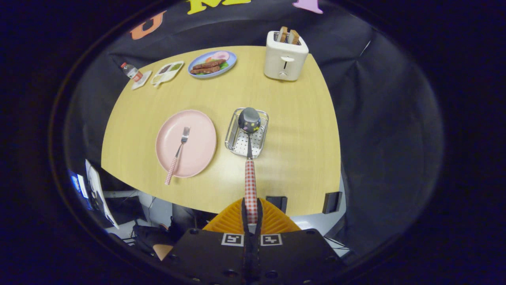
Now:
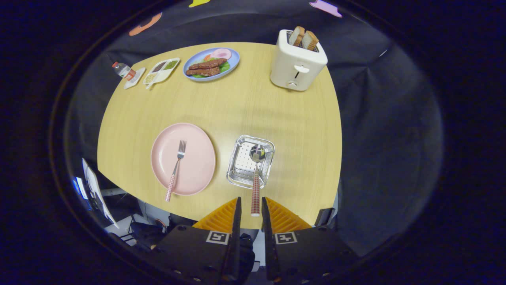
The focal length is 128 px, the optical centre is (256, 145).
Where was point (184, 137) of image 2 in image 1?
[189, 122]
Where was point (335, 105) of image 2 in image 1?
[326, 93]
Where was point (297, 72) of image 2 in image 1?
[285, 62]
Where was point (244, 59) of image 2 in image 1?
[241, 58]
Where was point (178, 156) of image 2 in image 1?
[182, 139]
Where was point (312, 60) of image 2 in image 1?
[296, 51]
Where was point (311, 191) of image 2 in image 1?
[313, 172]
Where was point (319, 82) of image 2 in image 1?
[309, 74]
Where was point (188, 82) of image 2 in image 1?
[192, 80]
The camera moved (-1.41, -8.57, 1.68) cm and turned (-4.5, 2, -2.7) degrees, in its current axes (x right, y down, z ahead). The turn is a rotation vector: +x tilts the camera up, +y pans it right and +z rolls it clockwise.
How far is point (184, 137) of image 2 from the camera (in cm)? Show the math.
Match in image 1: (189, 122)
Lens distortion: too large to triangulate
Depth ≈ 31.2 cm
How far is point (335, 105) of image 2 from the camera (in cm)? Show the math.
Match in image 1: (326, 93)
Lens distortion: too large to triangulate
Depth ≈ 36.4 cm
